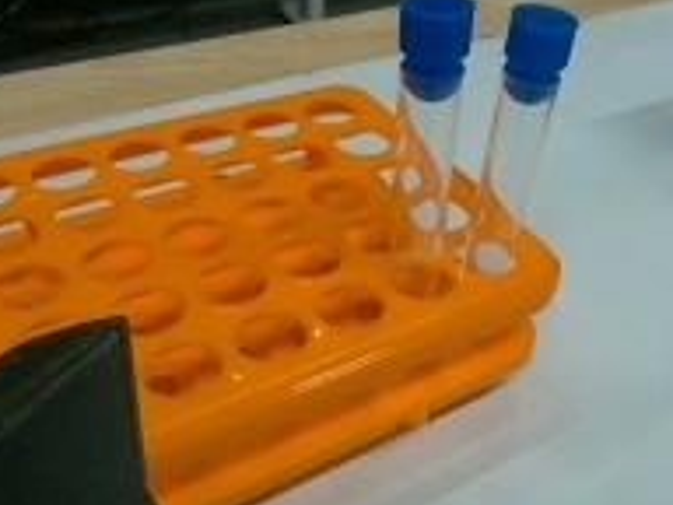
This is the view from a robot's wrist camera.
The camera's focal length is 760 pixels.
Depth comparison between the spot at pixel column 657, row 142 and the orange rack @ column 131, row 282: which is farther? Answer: spot at pixel column 657, row 142
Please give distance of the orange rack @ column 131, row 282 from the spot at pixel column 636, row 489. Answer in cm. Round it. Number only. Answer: 15
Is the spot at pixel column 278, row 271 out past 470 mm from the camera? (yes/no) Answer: no
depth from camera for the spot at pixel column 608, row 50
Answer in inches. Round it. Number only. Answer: 18
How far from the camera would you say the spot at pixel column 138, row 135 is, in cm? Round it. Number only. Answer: 26
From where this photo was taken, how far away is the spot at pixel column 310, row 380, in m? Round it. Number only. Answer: 0.18
